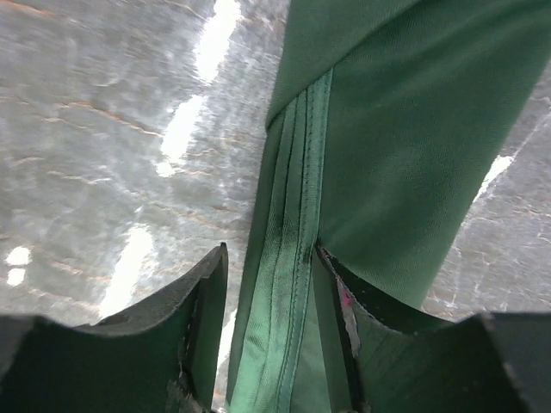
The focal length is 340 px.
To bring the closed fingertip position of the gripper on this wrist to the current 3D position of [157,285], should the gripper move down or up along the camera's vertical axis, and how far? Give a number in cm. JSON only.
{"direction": "down", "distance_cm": 2.2}

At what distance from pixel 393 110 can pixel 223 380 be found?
179 mm

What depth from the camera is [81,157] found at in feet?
0.504

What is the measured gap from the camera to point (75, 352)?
1.60 inches

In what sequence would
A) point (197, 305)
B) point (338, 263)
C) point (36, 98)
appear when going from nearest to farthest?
point (197, 305), point (338, 263), point (36, 98)

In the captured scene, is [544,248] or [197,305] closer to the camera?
[197,305]

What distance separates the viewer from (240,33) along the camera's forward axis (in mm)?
124

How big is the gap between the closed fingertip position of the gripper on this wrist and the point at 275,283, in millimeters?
20

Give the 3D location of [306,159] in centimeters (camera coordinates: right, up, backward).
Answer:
(1.4, 2.0, -14.0)

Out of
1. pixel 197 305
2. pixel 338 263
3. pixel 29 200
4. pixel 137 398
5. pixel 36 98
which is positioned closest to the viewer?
pixel 137 398

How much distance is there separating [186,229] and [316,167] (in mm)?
71

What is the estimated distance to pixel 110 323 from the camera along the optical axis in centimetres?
6.9

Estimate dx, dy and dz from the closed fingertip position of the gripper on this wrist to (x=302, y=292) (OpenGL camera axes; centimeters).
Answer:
(1.6, -2.0, -1.4)

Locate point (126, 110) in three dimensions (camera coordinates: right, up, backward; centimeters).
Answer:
(-6.2, 4.1, -14.1)

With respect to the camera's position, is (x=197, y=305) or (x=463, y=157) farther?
(x=463, y=157)

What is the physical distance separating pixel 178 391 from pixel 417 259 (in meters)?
0.120

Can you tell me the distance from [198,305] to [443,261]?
0.399 ft

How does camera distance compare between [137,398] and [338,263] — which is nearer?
[137,398]

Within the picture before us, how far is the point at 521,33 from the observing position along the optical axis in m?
0.115

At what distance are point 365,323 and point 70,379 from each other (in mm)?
52

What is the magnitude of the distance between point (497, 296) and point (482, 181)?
2.52 inches

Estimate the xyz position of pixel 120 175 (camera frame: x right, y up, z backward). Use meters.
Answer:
(-0.071, 0.015, -0.155)

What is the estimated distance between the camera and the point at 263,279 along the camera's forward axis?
16.2 cm

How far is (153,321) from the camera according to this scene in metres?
0.072

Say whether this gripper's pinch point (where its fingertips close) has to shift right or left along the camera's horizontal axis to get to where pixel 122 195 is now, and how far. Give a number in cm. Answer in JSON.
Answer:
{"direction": "left", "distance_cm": 7.0}

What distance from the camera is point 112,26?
12.7 cm

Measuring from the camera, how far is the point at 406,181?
0.141 metres
